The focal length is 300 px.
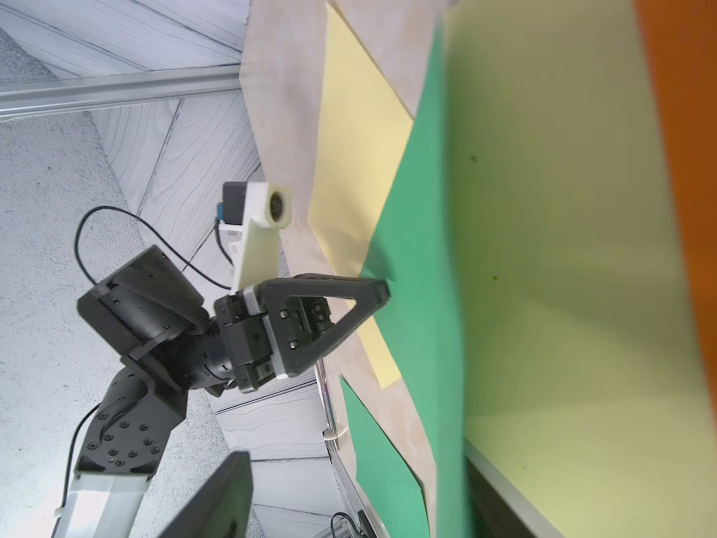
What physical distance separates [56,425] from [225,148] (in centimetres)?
53.6

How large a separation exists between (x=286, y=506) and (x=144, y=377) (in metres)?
0.678

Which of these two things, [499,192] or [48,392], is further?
[48,392]

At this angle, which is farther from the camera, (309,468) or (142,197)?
(309,468)

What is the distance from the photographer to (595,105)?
0.270 ft

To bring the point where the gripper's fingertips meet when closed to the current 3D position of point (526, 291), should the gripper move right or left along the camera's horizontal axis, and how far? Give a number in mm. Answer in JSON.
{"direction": "right", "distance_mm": 66}

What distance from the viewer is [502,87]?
10.4 centimetres

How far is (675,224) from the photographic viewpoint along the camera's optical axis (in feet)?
0.244

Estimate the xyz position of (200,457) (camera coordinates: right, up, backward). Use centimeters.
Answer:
(-33.2, -36.8, -60.5)

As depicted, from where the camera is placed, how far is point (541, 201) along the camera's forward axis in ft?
0.334

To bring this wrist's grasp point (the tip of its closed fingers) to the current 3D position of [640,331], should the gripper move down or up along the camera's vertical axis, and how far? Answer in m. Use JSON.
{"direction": "up", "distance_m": 0.039}

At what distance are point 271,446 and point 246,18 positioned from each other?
0.730 meters

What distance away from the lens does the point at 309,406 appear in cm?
68.2

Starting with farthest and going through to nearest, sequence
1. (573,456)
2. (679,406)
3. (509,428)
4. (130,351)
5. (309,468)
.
(309,468) > (130,351) > (509,428) > (573,456) > (679,406)

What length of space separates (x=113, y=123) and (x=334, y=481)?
2.761ft

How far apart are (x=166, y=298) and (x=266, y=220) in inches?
3.58

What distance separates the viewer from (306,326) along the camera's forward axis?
0.201 m

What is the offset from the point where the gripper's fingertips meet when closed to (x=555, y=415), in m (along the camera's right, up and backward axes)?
(0.079, 0.001, -0.025)

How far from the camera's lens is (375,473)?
1.306 ft

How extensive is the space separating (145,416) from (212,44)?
17.73 inches

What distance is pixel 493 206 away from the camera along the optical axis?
0.392 feet

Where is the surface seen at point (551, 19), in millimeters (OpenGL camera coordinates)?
(52, 63, -87)

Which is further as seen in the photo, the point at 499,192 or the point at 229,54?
the point at 229,54

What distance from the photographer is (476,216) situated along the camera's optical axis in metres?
0.128

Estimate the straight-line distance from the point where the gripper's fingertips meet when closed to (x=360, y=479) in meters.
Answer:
0.509

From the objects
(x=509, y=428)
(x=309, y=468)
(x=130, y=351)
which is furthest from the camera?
(x=309, y=468)

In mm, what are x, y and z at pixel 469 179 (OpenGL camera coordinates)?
(45, 34, -127)
